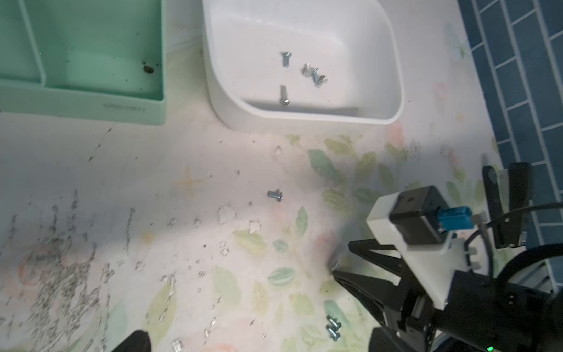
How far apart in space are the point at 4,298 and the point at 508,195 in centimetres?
76.5

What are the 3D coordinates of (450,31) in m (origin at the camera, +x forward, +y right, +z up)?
(0.568, 0.365, 0.291)

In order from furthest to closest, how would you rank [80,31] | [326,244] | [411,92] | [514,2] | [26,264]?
[514,2], [411,92], [326,244], [80,31], [26,264]

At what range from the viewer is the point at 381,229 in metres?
0.217

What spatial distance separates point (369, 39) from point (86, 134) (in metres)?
0.350

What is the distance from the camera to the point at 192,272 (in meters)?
0.219

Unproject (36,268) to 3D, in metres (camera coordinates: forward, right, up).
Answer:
(0.166, -0.199, -0.070)

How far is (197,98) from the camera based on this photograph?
0.258m

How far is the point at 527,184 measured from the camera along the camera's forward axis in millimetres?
473

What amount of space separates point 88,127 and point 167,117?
0.070 meters

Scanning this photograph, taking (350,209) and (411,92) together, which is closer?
(350,209)

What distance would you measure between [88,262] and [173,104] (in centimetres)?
16.2

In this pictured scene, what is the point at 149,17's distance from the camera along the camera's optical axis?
197mm

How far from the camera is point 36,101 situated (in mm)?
172

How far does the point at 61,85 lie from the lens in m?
0.192

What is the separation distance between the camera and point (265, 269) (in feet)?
0.838

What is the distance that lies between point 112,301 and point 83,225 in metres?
0.068

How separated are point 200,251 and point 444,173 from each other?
1.487 feet

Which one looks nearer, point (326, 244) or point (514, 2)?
point (326, 244)

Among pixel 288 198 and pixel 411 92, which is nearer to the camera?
pixel 288 198

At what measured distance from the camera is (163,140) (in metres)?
0.232

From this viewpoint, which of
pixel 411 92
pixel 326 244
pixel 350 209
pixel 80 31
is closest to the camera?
pixel 80 31

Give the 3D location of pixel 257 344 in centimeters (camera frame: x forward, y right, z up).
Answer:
(23.4, -2.6, -17.0)
